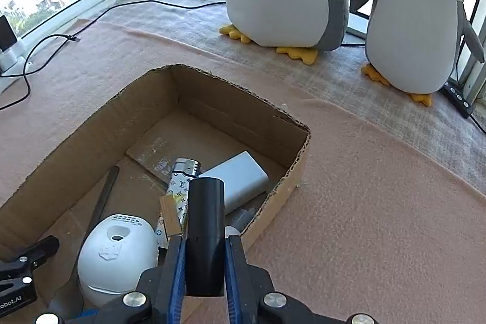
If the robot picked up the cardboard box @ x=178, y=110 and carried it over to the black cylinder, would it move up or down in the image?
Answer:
down
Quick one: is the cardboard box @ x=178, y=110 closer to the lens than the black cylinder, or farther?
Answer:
farther
